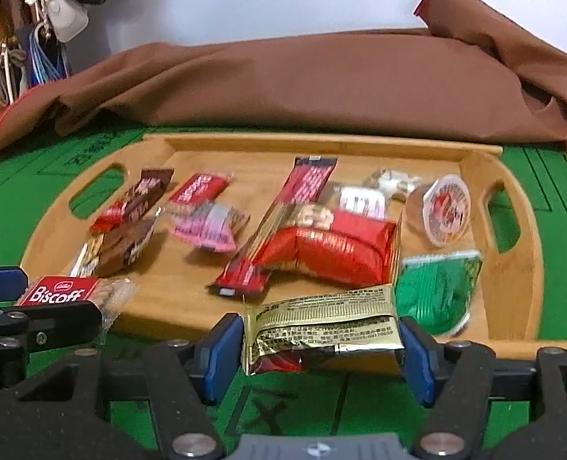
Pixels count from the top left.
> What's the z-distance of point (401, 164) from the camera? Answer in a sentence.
From the lens, point (401, 164) is about 0.381 m away.
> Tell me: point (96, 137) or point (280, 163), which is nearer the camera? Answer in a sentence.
The nearer to the camera, of point (96, 137) and point (280, 163), is point (280, 163).
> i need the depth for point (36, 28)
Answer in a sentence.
In this image, the depth of point (36, 28) is roughly 0.762 m.
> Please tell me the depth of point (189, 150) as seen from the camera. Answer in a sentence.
Point (189, 150) sits 0.447 m from the camera.
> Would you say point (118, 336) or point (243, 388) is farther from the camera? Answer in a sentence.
Depth comparison of point (118, 336) and point (243, 388): the farther is point (118, 336).
